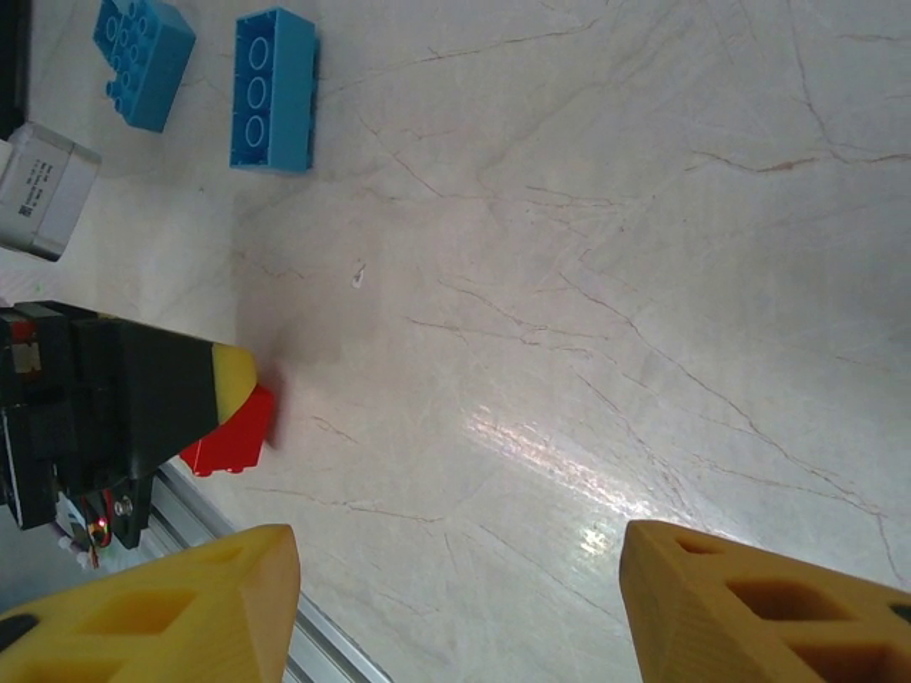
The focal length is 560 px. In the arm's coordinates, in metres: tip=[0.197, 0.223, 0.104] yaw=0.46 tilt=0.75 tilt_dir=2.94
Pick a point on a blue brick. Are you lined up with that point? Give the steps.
Blue brick: pixel (276, 60)
Spot straight below the gripper: (644, 450)
Gap right in the image ≈ -0.139 m
Gap up in the image ≈ 0.149 m
Image right, in the arm's axes = (cos(yaw), sin(yaw)) = (cos(0.46), sin(0.46)) = (0.896, 0.444)
Image up, in the arm's axes = (-sin(yaw), cos(yaw)) = (-0.444, 0.896)
Move = gap right · image right + gap up · image up = -0.139 · (0.896, 0.444) + 0.149 · (-0.444, 0.896) = (-0.191, 0.072) m
Goal = tip + move = (0.197, 0.223) + (-0.191, 0.072) = (0.006, 0.295) m
Distance to move = √((-0.191)² + 0.072²) = 0.204 m
Lined up (within 0.02 m)? 0.204 ≥ 0.02, so no
